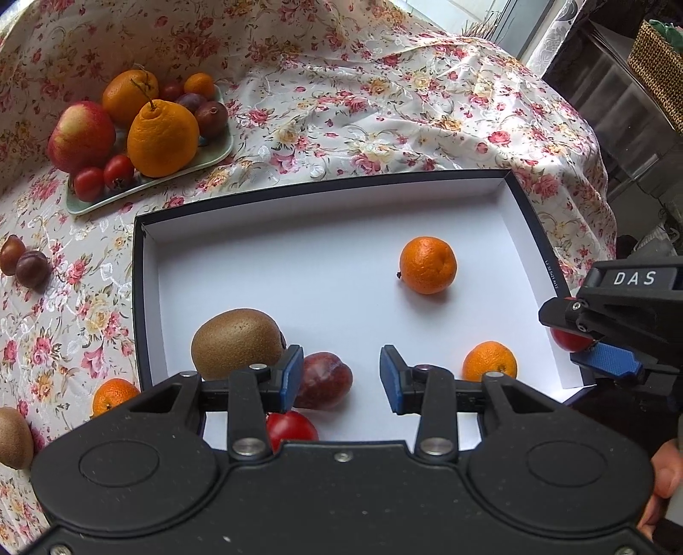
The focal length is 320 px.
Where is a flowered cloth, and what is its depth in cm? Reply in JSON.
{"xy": [342, 87], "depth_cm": 33.4}
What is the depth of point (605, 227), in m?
0.321
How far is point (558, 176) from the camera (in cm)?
25.7
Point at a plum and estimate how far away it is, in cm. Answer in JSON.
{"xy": [328, 378], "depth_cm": 18.3}
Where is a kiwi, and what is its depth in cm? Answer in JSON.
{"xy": [238, 338], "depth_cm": 16.8}
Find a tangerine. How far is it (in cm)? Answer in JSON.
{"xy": [427, 263], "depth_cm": 21.8}
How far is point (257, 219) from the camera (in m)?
0.237
